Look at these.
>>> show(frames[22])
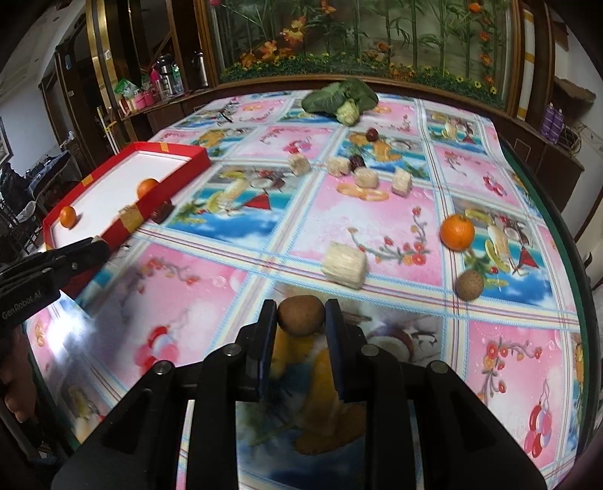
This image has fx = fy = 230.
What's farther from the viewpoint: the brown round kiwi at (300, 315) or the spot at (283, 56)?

spot at (283, 56)

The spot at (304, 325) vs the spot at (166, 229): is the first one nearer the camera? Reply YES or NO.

YES.

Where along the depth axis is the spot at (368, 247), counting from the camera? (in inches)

6.8

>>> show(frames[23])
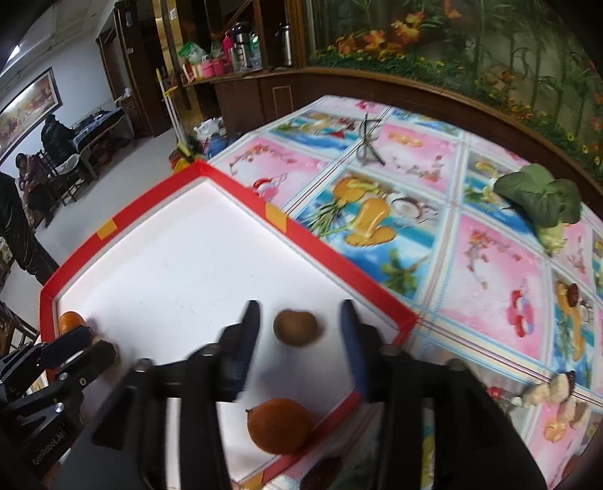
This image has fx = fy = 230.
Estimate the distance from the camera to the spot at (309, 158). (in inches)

10.7

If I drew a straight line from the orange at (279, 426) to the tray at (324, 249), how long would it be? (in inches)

4.2

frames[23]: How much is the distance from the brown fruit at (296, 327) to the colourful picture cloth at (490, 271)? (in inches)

6.8

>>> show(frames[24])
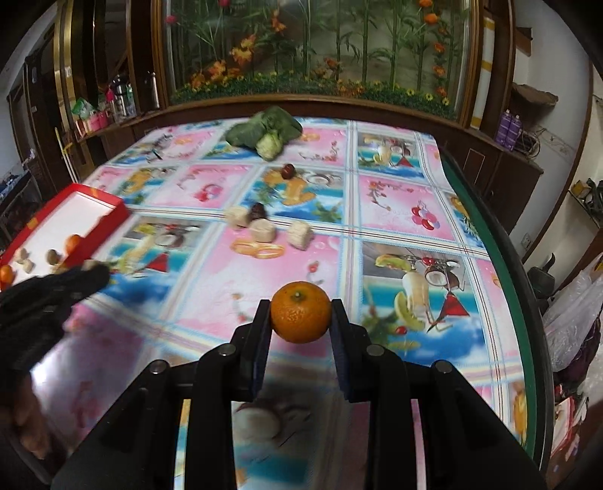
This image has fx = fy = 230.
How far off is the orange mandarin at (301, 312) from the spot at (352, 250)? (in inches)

5.3

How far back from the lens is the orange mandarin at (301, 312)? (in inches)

3.7

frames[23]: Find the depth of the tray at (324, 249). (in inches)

5.9

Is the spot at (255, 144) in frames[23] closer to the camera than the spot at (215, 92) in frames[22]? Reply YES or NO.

YES.

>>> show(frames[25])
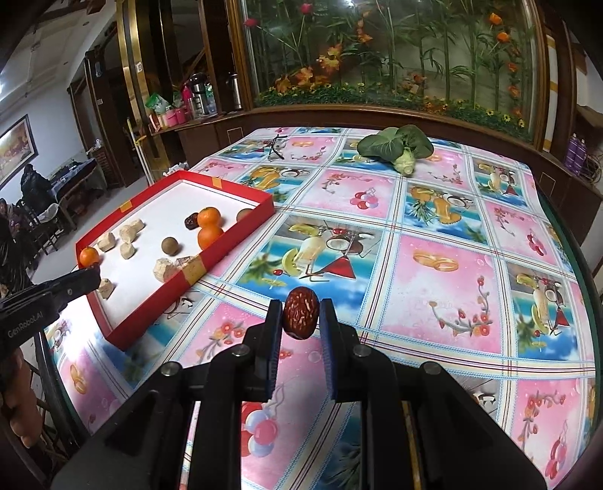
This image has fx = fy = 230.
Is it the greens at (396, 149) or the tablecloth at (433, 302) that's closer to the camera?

tablecloth

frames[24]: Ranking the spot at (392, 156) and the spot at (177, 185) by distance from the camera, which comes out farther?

spot at (392, 156)

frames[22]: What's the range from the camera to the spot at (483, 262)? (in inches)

5.9

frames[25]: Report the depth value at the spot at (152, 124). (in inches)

57.8

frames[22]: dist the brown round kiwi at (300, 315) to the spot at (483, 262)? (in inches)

6.4

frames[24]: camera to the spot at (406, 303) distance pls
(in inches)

6.8

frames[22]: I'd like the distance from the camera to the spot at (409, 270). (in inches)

6.1

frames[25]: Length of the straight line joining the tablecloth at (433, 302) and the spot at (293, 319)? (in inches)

5.6

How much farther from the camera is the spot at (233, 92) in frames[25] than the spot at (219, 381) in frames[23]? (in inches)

47.9

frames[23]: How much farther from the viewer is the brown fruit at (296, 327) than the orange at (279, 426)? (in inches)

1.9

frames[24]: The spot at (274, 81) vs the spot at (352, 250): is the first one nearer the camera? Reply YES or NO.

NO.

